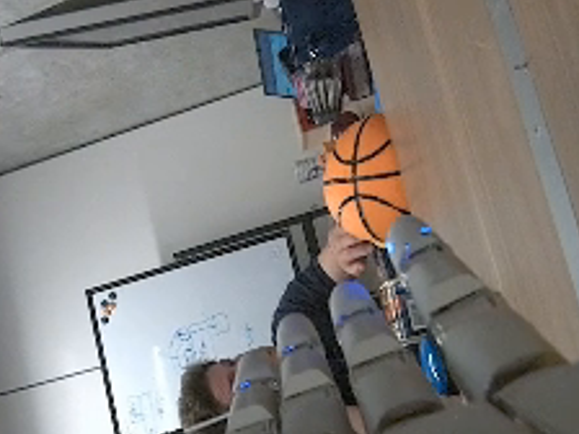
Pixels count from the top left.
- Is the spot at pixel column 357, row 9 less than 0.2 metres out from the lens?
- no
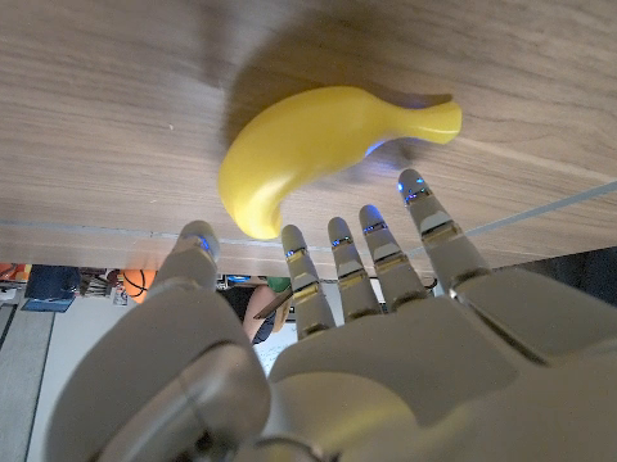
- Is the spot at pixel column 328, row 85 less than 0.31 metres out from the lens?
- yes
